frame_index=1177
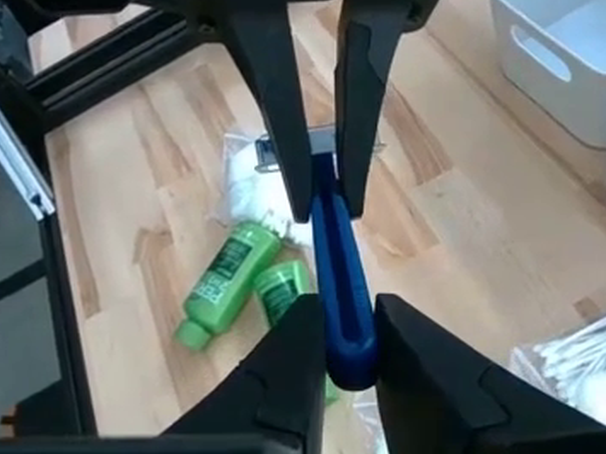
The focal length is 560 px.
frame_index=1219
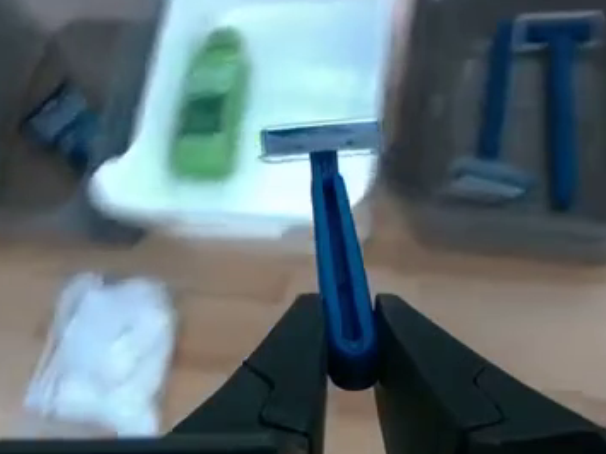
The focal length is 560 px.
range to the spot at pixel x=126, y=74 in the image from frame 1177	57 cm
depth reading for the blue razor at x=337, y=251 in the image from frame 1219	12 cm
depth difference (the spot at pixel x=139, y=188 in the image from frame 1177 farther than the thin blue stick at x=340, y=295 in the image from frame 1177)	39 cm
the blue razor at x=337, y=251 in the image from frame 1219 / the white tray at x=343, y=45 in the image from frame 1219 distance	28 cm
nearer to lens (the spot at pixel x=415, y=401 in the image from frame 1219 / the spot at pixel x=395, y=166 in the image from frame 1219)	the spot at pixel x=415, y=401 in the image from frame 1219
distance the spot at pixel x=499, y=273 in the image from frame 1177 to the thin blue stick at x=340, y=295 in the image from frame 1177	28 cm
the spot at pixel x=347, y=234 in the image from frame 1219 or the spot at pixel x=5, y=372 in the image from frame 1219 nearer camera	the spot at pixel x=347, y=234 in the image from frame 1219
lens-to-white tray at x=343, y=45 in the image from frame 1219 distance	37 cm
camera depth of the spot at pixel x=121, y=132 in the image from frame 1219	30 cm
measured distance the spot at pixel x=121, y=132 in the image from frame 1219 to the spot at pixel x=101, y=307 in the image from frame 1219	10 cm
